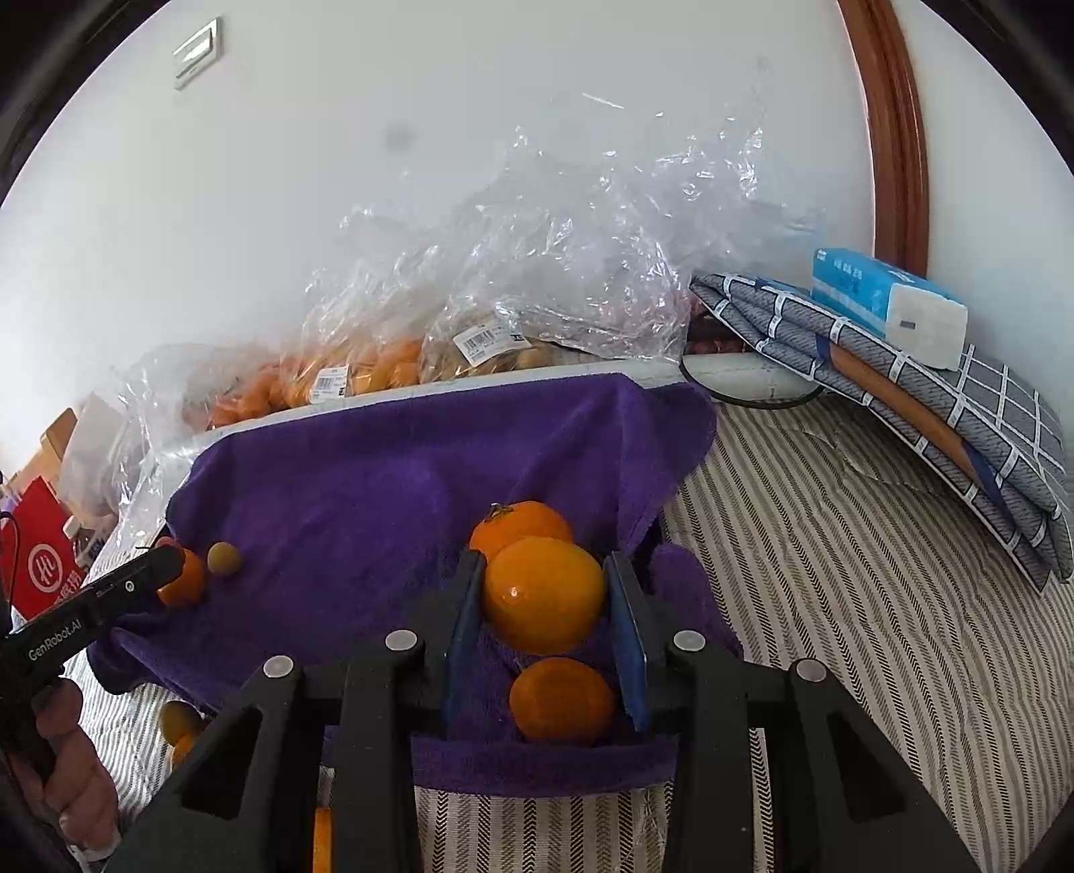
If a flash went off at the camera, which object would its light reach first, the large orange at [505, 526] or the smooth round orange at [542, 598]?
the smooth round orange

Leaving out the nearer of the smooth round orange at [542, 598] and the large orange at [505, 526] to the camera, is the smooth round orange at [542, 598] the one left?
no

